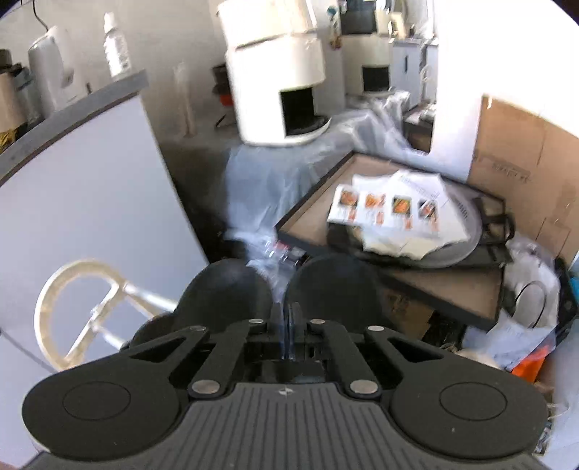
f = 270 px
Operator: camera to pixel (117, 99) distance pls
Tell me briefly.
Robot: The camera's distance to pixel (117, 99) comes out to 13.4 inches.
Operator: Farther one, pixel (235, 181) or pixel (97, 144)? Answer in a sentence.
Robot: Between pixel (235, 181) and pixel (97, 144), the object deeper in the scene is pixel (235, 181).
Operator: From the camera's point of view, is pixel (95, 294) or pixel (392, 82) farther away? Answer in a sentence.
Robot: Between pixel (392, 82) and pixel (95, 294), the more distant from the lens is pixel (392, 82).
